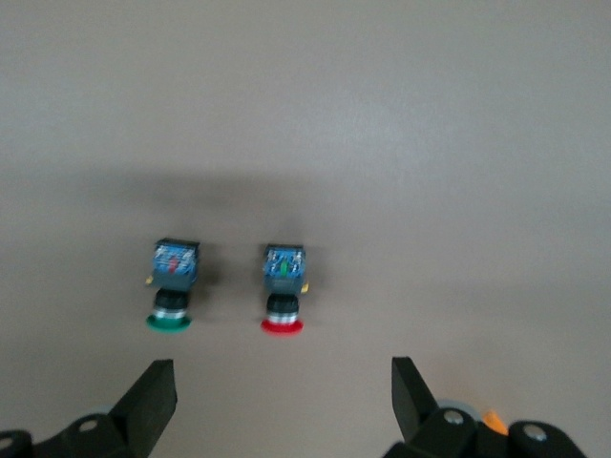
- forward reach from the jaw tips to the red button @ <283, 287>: 161 millimeters.
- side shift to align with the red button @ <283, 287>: Left: 9 millimeters.
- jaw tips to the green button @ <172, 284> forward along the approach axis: 160 millimeters.
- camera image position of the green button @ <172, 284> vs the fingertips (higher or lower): Higher.
